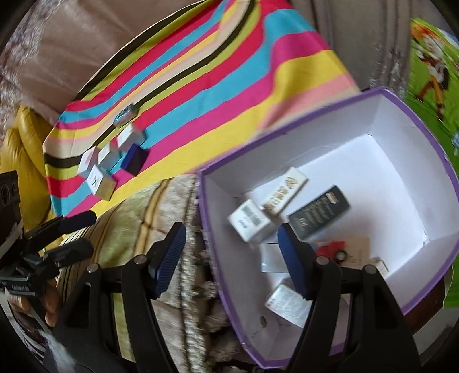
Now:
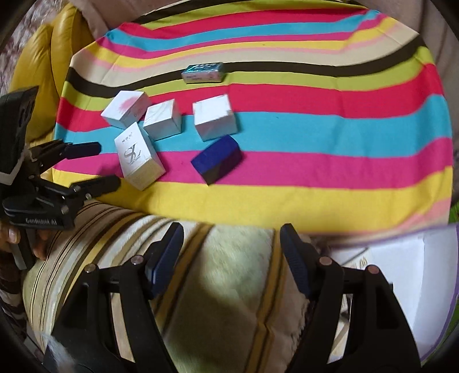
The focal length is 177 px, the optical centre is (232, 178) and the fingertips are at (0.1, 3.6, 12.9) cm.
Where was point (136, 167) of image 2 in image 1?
[97, 187]
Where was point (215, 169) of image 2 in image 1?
[135, 166]
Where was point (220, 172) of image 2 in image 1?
[140, 166]
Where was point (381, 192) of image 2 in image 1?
[242, 114]
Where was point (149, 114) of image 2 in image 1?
[99, 157]
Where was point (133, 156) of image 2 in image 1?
[94, 184]
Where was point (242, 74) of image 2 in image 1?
[147, 102]
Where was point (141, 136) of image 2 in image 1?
[98, 171]
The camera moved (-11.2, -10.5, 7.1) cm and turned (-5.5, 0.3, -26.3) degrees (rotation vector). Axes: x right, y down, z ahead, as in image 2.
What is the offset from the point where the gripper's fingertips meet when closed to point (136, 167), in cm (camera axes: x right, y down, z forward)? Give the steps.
Same point in image 1: (97, 187)
Lens distortion: too large to triangulate
Depth by eye ≈ 16.8 cm
Right of the camera ≈ -10.2 cm
Down from the camera ≈ -1.2 cm
From the fingertips = (right, down, depth) − fingertips = (-10.2, -1.2, 16.8) − (0.1, 3.6, 12.9) = (-10.3, -4.8, 3.9) cm
Is that point where the fingertips would close? no
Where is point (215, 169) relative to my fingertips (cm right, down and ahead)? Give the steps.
Same point in image 1: (135, 166)
Lens distortion: too large to triangulate
Depth by eye ≈ 16.9 cm
Right of the camera = (x − centre x) × depth ÷ focal length = (215 − 232) × 16.9 ÷ 177 = -1.6 cm
Down from the camera = (y − centre y) × depth ÷ focal length = (169 − 178) × 16.9 ÷ 177 = -0.9 cm
From the fingertips = (right, down, depth) − fingertips = (-1.6, -0.9, 16.9) − (0.1, 3.6, 12.9) = (-1.7, -4.5, 4.0) cm
Is that point where the fingertips would close? no
